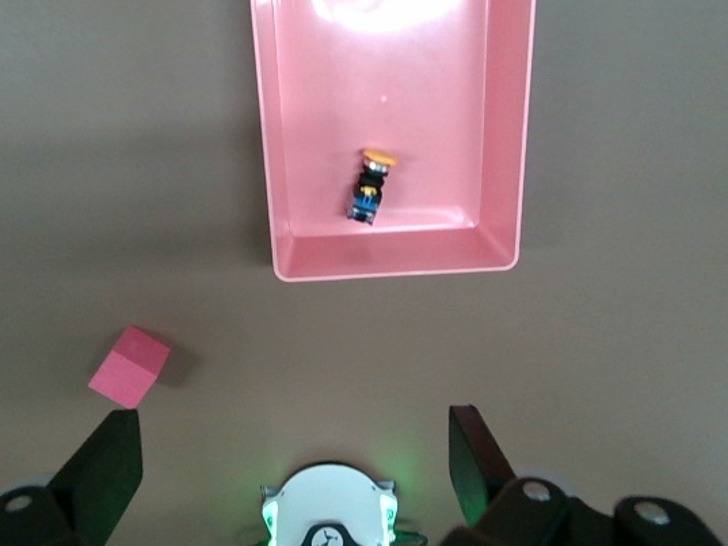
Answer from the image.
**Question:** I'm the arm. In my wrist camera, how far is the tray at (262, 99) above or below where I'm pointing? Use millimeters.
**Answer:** According to the wrist camera, the tray at (262, 99) sits relative to the claw's center line at 133 mm up.

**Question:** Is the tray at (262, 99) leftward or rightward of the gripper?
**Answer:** With respect to the fingers, the tray at (262, 99) is located on the left.

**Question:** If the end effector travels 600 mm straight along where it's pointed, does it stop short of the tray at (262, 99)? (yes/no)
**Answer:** no

